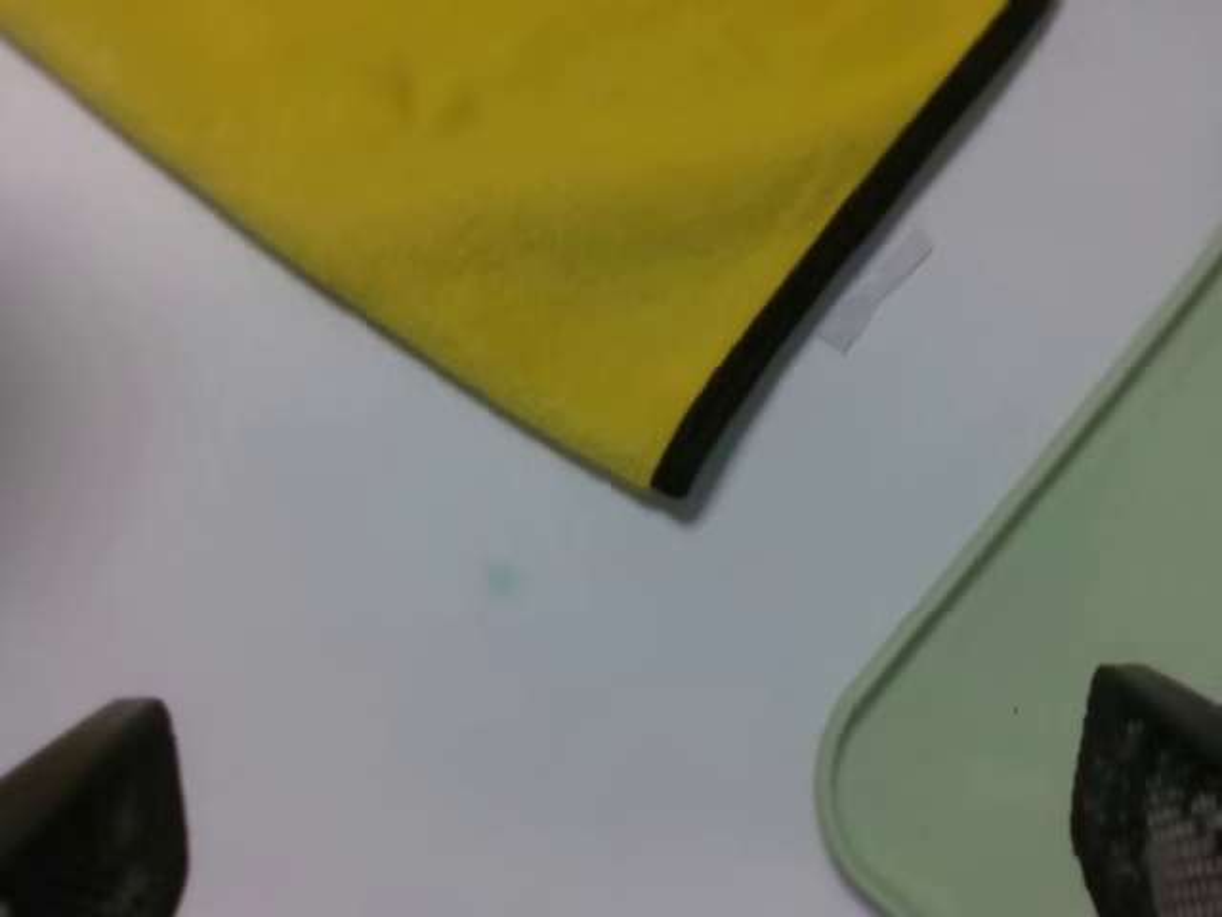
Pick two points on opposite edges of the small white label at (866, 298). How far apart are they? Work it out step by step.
True size: about 4.1 cm
Endpoints: (828, 344), (923, 232)
Size in the image = sqrt((923 - 828)^2 + (344 - 232)^2) = 147 px
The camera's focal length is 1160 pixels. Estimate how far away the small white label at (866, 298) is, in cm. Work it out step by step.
Distance from the camera = focal length * true size / size in the image = 1160 * 4.1 / 147 = 32.4 cm
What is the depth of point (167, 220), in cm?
29.2
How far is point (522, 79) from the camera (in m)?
0.292
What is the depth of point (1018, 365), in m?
0.319
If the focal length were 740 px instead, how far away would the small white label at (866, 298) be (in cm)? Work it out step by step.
Distance from the camera = focal length * true size / size in the image = 740 * 4.1 / 147 = 20.6 cm
